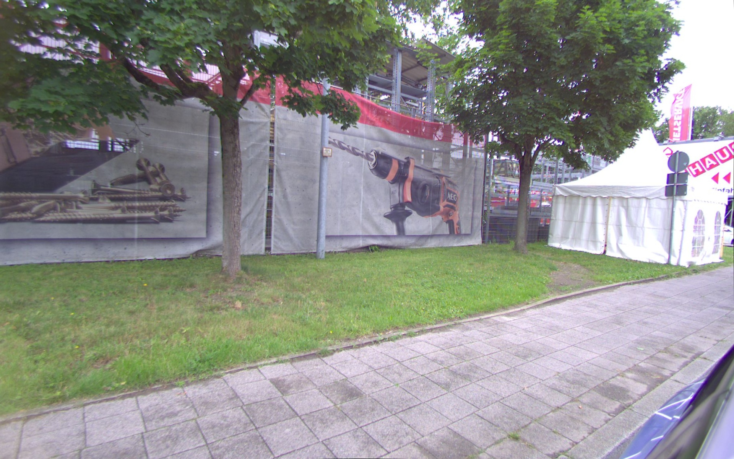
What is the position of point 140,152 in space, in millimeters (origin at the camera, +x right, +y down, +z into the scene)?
(-4157, -1318, 7131)

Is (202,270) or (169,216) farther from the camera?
(169,216)

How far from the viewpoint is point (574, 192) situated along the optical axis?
1372 centimetres

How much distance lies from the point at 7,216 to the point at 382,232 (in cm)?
778

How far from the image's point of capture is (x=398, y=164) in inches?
431

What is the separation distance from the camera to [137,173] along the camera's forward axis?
7142 mm

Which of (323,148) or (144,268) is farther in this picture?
(323,148)

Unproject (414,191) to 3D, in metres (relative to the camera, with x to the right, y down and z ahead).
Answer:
(1.60, -0.97, 11.46)

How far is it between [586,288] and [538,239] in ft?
33.7

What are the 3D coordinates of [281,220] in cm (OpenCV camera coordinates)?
(-190, -11, 896)

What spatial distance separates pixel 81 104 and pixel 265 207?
627 cm

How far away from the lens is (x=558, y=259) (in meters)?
11.2

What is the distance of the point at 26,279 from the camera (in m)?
5.13

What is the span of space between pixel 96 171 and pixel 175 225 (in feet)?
5.24

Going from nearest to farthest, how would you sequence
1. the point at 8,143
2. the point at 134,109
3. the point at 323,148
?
1. the point at 134,109
2. the point at 8,143
3. the point at 323,148

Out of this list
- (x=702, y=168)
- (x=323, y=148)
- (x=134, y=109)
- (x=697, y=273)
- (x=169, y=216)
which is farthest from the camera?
(x=702, y=168)

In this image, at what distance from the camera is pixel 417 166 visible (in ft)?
37.5

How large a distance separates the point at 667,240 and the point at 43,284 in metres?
14.9

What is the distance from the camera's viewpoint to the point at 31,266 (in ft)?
19.8

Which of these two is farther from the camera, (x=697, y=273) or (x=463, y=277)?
(x=697, y=273)

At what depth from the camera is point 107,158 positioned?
686 centimetres

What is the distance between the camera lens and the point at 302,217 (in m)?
9.27

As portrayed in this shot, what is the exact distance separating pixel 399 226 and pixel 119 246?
6.93 m
